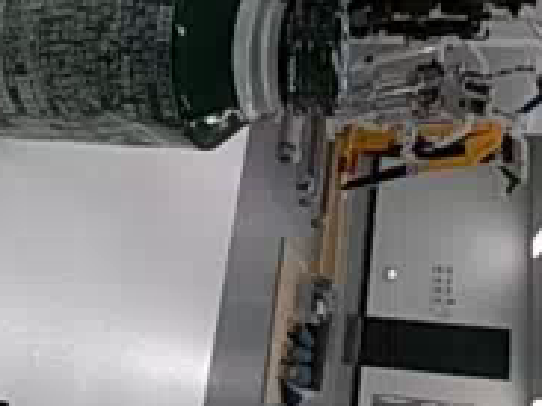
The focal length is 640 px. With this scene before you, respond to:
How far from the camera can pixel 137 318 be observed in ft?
1.314

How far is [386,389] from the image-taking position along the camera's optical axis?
10014 mm

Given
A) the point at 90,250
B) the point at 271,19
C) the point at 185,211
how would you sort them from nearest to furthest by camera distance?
1. the point at 271,19
2. the point at 90,250
3. the point at 185,211

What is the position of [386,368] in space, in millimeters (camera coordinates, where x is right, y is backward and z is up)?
(1820, -10063, -2585)

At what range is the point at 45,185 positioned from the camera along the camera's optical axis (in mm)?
299

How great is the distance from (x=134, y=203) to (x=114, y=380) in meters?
0.101

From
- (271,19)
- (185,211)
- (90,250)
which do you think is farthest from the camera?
(185,211)

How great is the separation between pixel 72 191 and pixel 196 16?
157 mm

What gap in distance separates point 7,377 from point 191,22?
0.589 feet

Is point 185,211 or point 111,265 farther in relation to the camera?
point 185,211

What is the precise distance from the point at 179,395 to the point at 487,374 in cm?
1008.3

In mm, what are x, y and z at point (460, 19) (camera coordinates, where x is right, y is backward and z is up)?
(895, -2915, 868)

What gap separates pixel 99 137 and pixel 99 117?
0.019 m

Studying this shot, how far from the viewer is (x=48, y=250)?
30.4cm

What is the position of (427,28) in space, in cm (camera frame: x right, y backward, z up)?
(73.0, -288.4, 81.2)

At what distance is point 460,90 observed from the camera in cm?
373.4

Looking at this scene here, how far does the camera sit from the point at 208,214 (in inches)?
20.38

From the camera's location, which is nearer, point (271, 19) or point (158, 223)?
point (271, 19)

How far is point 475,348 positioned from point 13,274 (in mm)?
10231

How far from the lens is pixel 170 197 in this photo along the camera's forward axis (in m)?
0.441

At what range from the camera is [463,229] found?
10.024 meters

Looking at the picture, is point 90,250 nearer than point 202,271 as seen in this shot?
Yes

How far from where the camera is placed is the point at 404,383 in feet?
32.658
